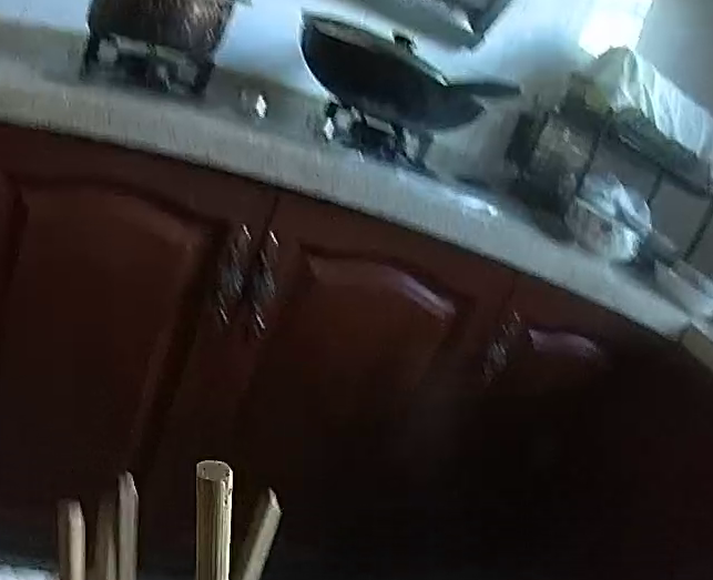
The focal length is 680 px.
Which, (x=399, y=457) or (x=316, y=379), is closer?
(x=316, y=379)

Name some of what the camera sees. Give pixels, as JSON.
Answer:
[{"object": "single wooden chopstick", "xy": [212, 538]}]

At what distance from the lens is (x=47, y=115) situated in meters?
0.739

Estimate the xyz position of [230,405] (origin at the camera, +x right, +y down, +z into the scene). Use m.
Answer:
(-0.188, 0.171, 0.997)

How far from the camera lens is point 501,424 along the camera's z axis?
1.165 m

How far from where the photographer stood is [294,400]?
3.362 feet

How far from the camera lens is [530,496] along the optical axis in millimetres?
1264

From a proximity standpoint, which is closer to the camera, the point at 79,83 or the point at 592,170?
the point at 79,83

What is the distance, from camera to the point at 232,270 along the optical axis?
2.986 feet

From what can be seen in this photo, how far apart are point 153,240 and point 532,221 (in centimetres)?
65.7

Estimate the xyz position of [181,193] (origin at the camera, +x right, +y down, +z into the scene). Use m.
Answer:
(-0.216, -0.127, 0.847)

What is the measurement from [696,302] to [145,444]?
3.558 feet

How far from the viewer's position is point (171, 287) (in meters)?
0.894

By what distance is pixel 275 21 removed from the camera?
130.8 centimetres

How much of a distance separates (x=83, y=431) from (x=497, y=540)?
83.4cm

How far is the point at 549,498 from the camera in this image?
4.206 feet

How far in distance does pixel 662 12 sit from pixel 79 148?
139.9 cm

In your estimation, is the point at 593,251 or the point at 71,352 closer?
the point at 71,352
